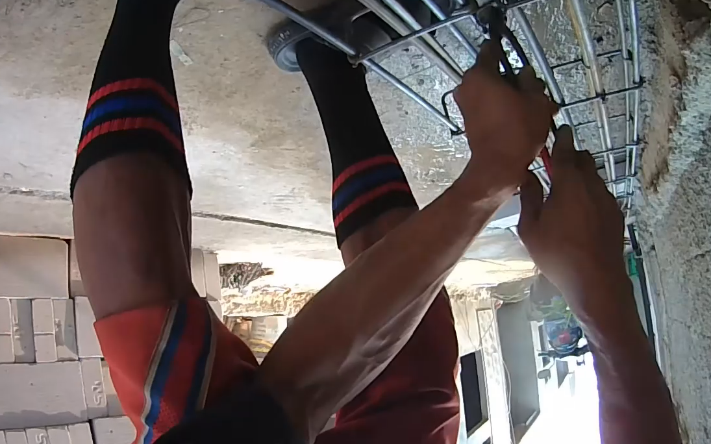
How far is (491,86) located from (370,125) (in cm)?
20.8

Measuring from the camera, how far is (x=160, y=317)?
19.6 centimetres

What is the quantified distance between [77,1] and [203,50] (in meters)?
0.20

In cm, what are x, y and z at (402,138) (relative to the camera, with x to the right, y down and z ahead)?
(10.6, -19.0, 89.3)

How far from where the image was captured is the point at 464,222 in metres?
0.26

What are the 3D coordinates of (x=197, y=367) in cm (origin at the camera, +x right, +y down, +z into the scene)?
(-8.8, 8.0, 20.0)

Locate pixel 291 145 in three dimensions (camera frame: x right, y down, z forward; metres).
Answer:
(-0.138, -0.168, 0.856)

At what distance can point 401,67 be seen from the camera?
2.069 ft

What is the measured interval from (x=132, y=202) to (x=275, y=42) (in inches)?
14.52

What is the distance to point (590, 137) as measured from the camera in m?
0.95

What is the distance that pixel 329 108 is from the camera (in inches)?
19.03

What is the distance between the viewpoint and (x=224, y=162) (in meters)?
0.87

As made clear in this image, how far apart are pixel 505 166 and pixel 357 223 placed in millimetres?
198

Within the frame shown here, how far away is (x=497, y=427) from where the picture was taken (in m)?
5.93

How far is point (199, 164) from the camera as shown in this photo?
0.85 m

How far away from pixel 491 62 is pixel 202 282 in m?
1.42

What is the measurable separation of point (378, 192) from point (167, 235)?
0.800ft

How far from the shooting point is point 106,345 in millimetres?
200
